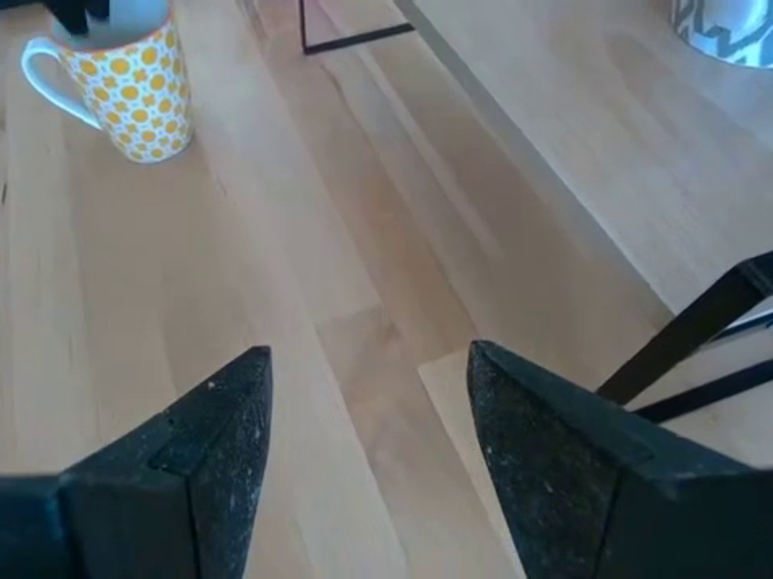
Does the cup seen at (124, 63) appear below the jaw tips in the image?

No.

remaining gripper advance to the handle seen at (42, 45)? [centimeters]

The handle seen at (42, 45): 28.5 centimeters.

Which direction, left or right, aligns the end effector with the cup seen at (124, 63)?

Looks like left.

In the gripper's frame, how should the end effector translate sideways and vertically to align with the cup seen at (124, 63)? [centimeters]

Aligning the claw with the cup seen at (124, 63) in gripper coordinates takes 13.4 centimeters to the left and 7.4 centimeters up.

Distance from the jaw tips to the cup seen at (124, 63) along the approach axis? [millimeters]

Close to 273 millimeters.

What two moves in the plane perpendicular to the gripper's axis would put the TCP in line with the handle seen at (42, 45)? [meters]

Move 0.192 meters to the left and 0.086 meters up.

